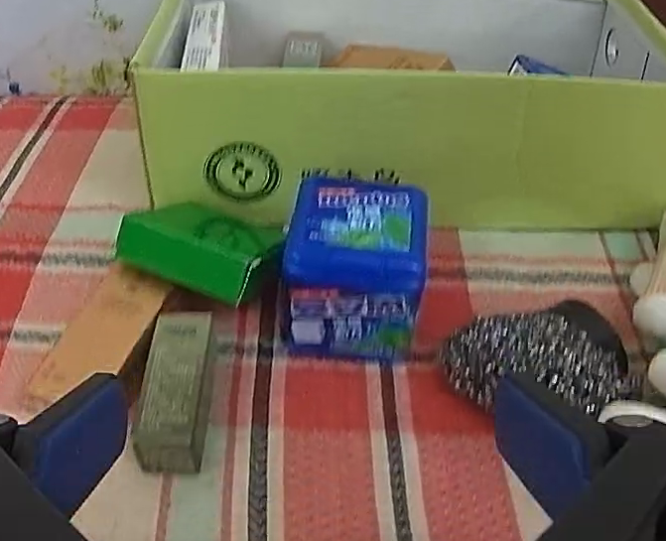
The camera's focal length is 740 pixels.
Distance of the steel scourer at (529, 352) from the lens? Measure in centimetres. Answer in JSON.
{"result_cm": 26.9}
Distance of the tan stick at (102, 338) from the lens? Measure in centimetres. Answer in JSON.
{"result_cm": 27.9}
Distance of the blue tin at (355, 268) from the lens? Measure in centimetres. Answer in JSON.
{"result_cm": 27.3}
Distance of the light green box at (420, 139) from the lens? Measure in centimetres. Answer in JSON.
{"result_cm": 33.2}
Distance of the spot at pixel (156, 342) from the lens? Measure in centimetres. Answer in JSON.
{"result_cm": 27.8}
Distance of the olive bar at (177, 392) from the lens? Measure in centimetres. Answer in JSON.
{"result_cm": 26.2}
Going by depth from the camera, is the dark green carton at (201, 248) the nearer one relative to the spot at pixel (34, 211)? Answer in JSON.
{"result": true}
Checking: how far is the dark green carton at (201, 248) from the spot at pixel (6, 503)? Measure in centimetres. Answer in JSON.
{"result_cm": 21.6}
